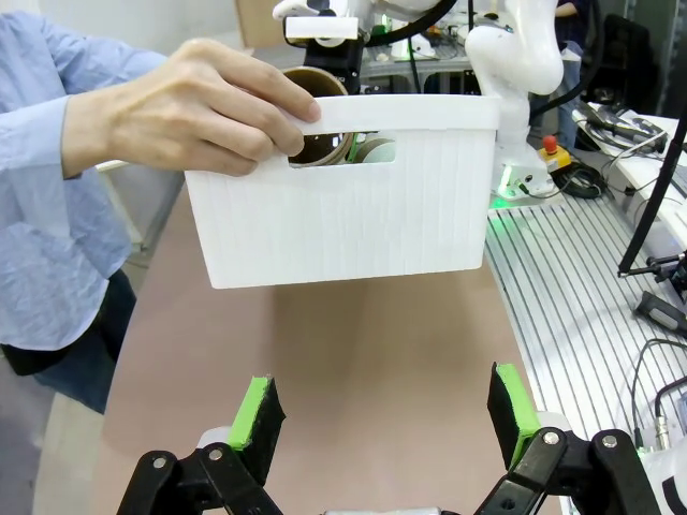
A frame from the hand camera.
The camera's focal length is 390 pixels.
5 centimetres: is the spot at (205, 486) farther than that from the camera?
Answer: Yep.
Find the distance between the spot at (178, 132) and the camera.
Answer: About 19.6 centimetres.
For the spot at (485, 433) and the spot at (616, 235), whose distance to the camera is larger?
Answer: The spot at (616, 235).
